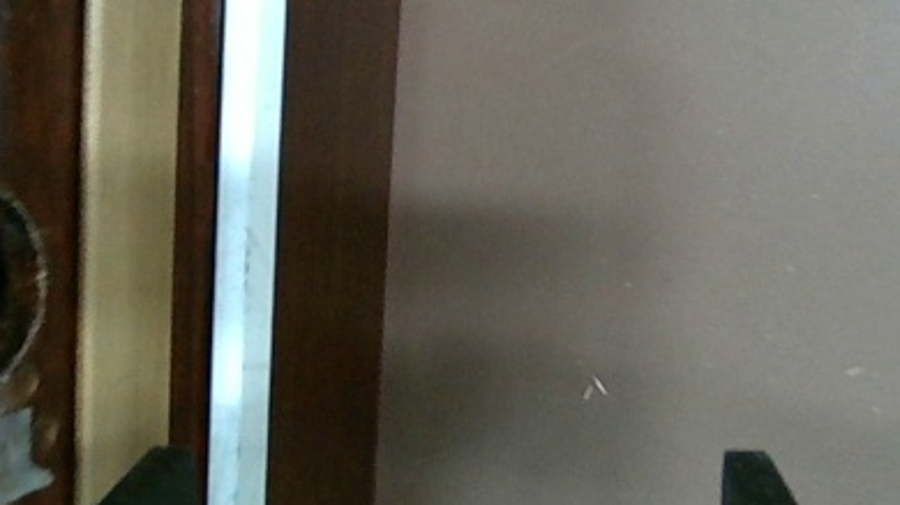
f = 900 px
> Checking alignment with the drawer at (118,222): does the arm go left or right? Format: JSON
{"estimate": "left"}
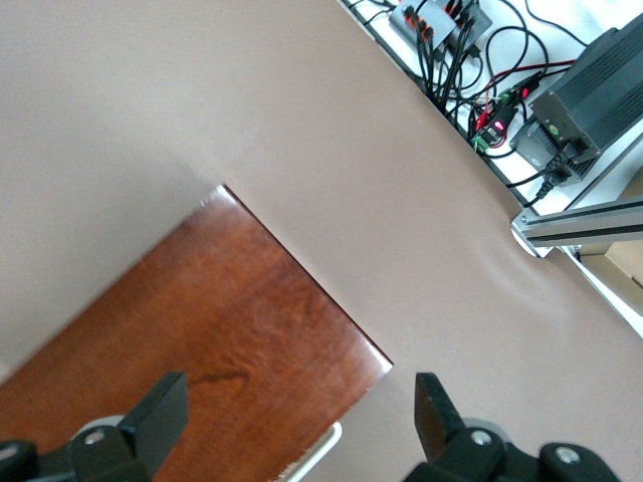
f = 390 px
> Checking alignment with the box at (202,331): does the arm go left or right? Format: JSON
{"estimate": "left"}
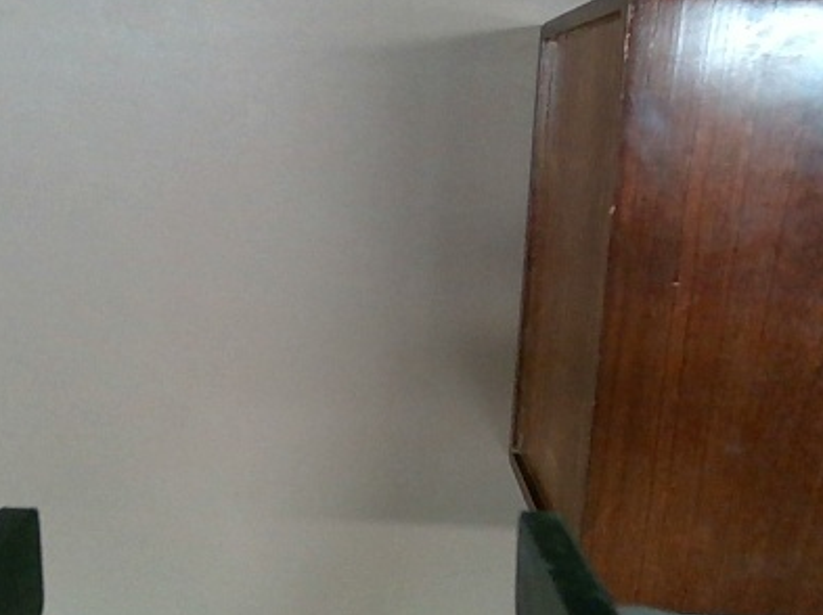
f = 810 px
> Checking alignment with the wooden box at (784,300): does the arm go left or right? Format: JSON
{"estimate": "right"}
